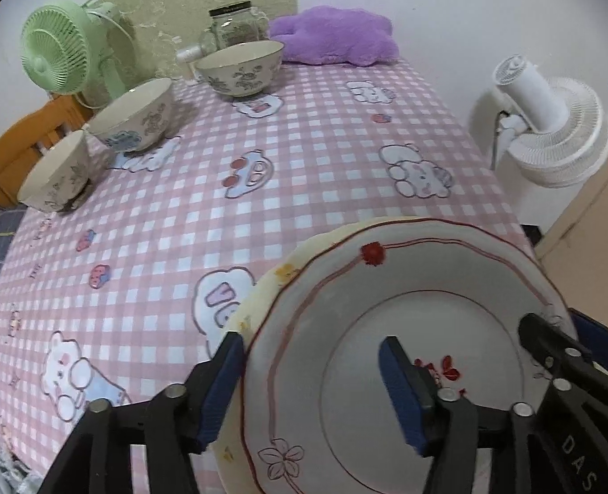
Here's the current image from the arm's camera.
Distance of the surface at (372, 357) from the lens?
approx. 12.1 cm
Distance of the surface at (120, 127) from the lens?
approx. 23.1 cm
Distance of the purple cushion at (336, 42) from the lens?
approx. 35.6 cm
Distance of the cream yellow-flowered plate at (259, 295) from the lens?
approx. 13.0 cm
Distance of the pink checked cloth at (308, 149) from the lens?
approx. 25.9 cm
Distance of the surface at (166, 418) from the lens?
approx. 5.8 cm
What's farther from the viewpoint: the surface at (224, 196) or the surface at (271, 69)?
the surface at (271, 69)
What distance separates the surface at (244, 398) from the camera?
approx. 9.5 cm
